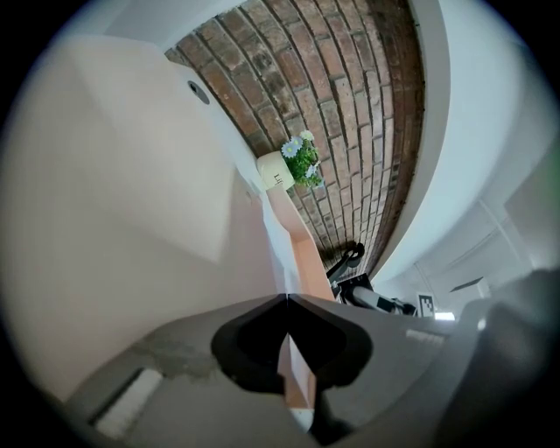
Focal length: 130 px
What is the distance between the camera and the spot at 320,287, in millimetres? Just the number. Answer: 283
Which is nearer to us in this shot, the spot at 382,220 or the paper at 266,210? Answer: paper at 266,210
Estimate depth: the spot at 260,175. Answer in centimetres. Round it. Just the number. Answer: 34
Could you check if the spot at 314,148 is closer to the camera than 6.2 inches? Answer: no
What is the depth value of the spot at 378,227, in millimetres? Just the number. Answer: 862
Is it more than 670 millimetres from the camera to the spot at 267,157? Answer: no
